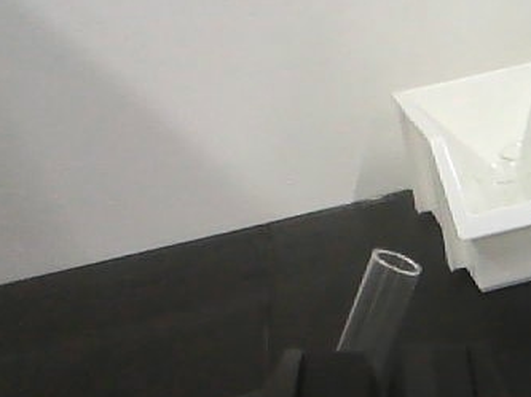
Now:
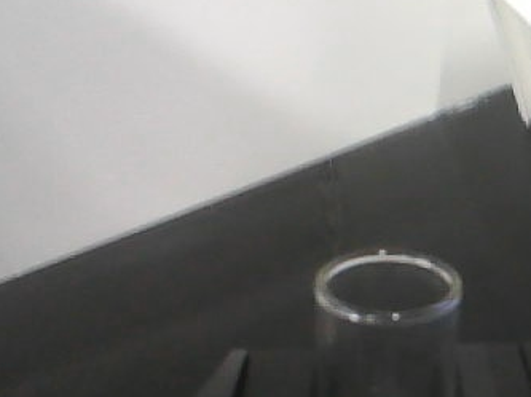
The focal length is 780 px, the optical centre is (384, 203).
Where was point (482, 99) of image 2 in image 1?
[389, 196]
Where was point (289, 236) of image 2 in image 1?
[228, 276]
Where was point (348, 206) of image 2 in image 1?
[277, 259]
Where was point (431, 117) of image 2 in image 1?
[349, 205]
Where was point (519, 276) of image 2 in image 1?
hidden
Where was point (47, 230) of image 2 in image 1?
[20, 252]
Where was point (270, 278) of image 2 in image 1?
[211, 302]
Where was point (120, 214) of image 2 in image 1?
[86, 247]
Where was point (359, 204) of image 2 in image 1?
[286, 259]
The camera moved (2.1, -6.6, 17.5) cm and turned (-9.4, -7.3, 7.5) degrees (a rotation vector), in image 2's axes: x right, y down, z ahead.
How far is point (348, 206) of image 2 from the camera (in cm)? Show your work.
Same point in image 1: (277, 259)
Lens distortion: small
Without the rotation = (277, 259) rotated by (9.4, 7.3, -7.5) degrees = (377, 138)
Disparity in y = 138 - 206 = -68 px
Pixels from centre = 138 - 203 = -65 px
Depth = (focal length * move down - pixels from centre * move ahead) / disparity = (780 * (-6.6) - (-65) * 17.5) / (-68) = (-5148 - (-1137.5)) / (-68) = -4010.5 / (-68) = 59.0 cm
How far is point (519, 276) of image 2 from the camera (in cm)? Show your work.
Same point in image 1: hidden, so can't triangulate
Depth ~ 42.5 cm
